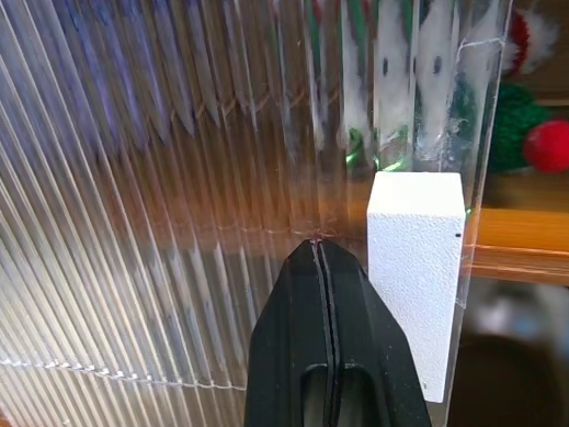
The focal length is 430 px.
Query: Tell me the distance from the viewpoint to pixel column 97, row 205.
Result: 149 millimeters
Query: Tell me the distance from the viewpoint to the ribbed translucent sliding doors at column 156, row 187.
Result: 137 millimeters
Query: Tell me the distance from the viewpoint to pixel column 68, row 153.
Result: 150 millimeters
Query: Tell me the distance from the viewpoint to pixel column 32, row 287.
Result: 199 millimeters
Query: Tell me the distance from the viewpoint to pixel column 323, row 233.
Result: 126 millimeters
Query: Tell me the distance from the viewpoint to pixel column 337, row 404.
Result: 73 millimeters
